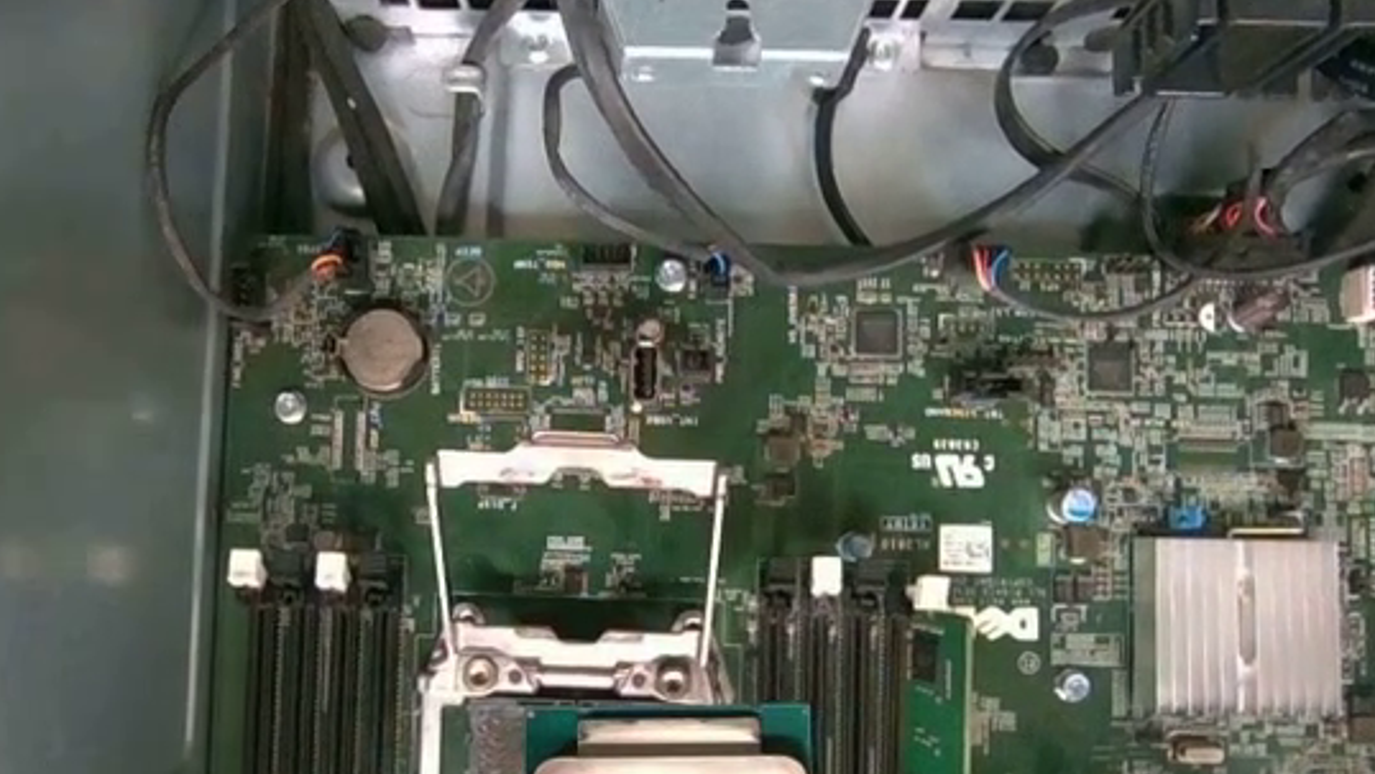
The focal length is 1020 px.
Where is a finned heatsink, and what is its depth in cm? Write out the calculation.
Position in the image: (1233, 624)
Endpoints: (1236, 540), (1236, 716)
Size in pixels = 716 - 540 = 176 px
True size ≈ 4.1 cm
Distance = focal length · true size / size in pixels = 1020 · 4.1 / 176 = 23.8 cm
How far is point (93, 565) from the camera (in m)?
0.20
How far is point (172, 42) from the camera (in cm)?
22.5
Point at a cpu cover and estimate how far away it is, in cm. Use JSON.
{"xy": [571, 461], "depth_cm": 24.7}
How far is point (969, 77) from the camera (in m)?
0.27
